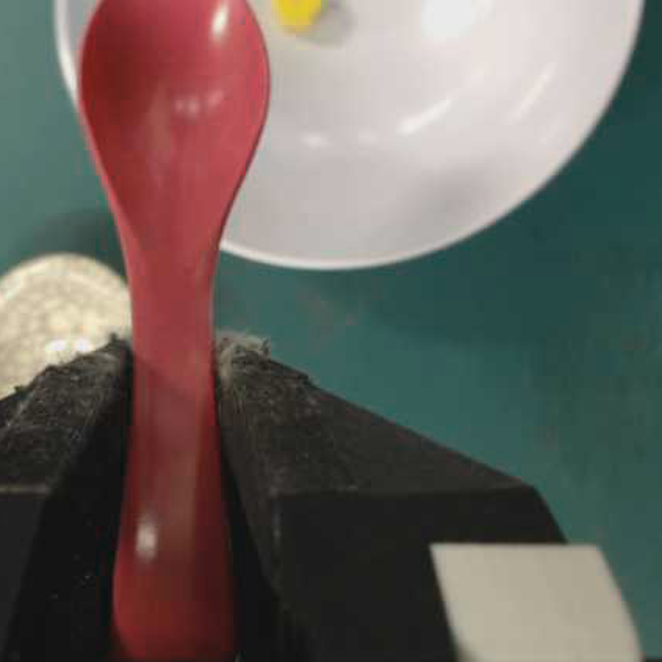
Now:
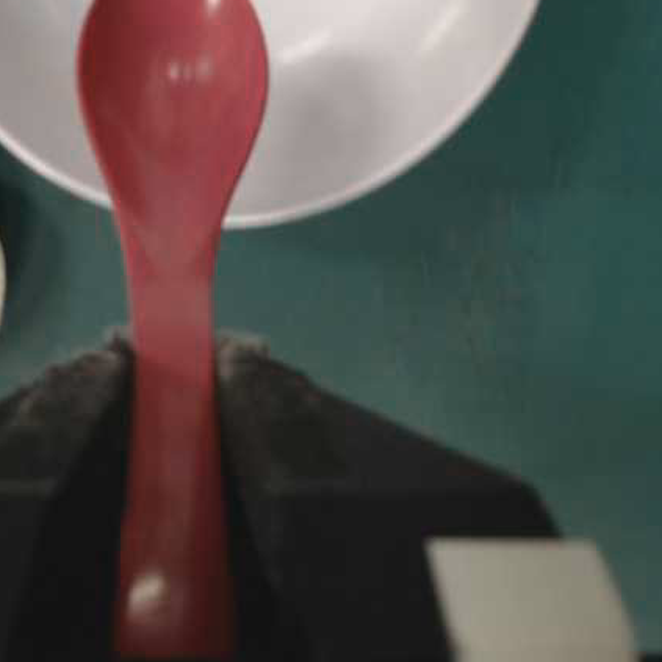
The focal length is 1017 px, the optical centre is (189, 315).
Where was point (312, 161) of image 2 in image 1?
[433, 215]
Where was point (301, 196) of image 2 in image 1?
[422, 239]
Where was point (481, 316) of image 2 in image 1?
[637, 397]
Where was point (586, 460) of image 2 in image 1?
out of view
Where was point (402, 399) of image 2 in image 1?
[563, 489]
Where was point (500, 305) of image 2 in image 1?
[656, 385]
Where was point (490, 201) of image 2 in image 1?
[631, 278]
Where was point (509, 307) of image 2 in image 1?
out of view
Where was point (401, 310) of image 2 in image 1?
[551, 394]
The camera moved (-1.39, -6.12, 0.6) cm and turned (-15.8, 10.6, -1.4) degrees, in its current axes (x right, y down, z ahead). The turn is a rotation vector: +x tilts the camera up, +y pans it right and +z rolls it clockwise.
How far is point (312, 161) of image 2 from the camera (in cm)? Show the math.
Same point in image 1: (433, 215)
Lens distortion: small
Without the rotation = (433, 215) rotated by (15.8, -10.6, 1.4) degrees = (255, -73)
Parallax in y = -73 - 161 = -234 px
Pixels from centre = -73 - 315 = -388 px
Depth = (focal length * move down - pixels from centre * move ahead) / parallax = (1017 * (-6.12) - (-388) * 0.6) / (-234) = (-6224.04 - (-232.8)) / (-234) = -5991.24 / (-234) = 25.6 cm
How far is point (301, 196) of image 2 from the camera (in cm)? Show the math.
Same point in image 1: (422, 239)
Lens distortion: small
Without the rotation = (422, 239) rotated by (15.8, -10.6, 1.4) degrees = (242, -48)
Parallax in y = -48 - 196 = -244 px
Pixels from centre = -48 - 315 = -363 px
Depth = (focal length * move down - pixels from centre * move ahead) / parallax = (1017 * (-6.12) - (-363) * 0.6) / (-244) = (-6224.04 - (-217.8)) / (-244) = -6006.24 / (-244) = 24.6 cm
